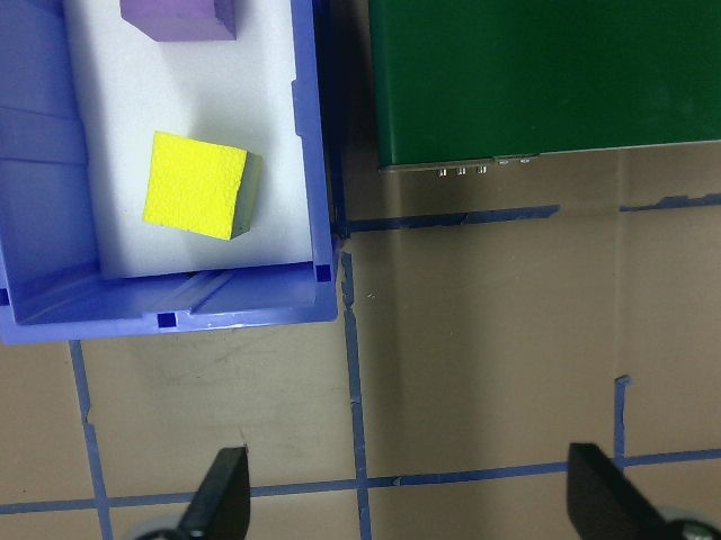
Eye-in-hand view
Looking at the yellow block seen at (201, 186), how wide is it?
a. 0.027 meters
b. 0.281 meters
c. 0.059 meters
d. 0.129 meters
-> c. 0.059 meters
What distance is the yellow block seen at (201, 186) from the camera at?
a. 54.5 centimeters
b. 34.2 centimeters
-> b. 34.2 centimeters
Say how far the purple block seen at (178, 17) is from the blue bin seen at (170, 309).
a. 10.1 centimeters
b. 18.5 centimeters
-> b. 18.5 centimeters
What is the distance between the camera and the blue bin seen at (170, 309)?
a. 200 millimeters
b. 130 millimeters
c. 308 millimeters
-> c. 308 millimeters
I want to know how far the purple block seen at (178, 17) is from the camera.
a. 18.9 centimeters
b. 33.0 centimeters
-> b. 33.0 centimeters
